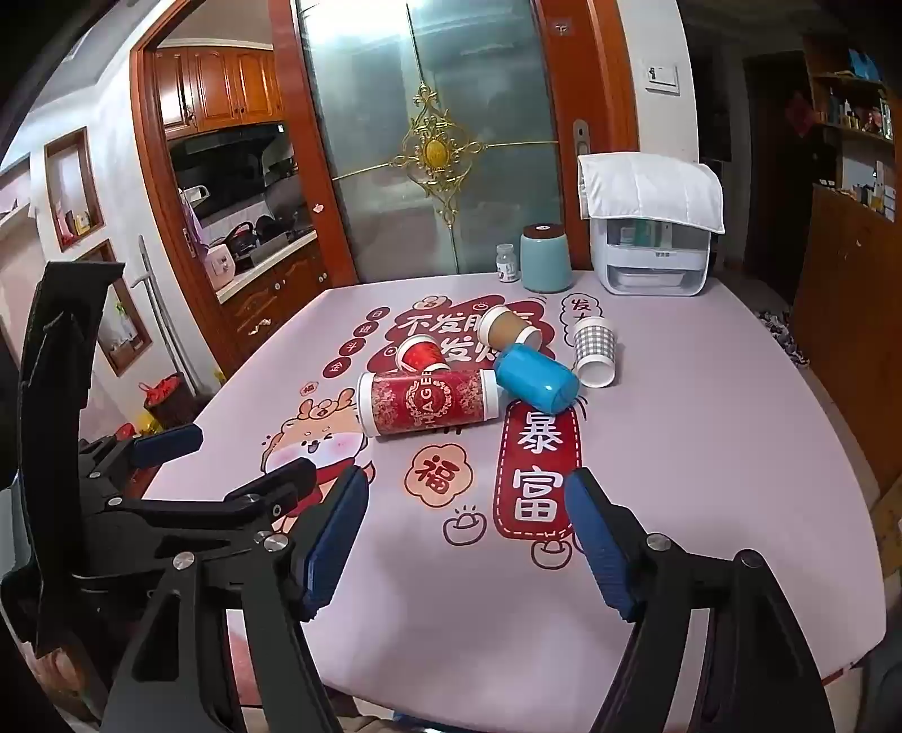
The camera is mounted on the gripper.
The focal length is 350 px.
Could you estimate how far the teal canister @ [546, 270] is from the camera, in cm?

Roughly 69.7 centimeters from the viewpoint.

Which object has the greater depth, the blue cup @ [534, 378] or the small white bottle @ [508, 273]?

I think the small white bottle.

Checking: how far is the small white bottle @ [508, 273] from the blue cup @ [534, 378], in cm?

Straight line: 43.8 centimeters.

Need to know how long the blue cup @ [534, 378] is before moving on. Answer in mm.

It's 116 millimeters long.

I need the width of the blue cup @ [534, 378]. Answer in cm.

Maybe 6.5 centimeters.

